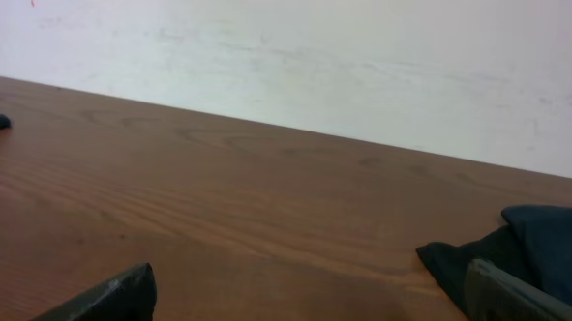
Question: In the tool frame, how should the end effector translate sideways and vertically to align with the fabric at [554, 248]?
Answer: The gripper should go 0.276 meters to the right and 0.151 meters down.

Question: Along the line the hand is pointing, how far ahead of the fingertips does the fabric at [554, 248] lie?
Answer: The fabric at [554, 248] is 0.213 meters ahead.

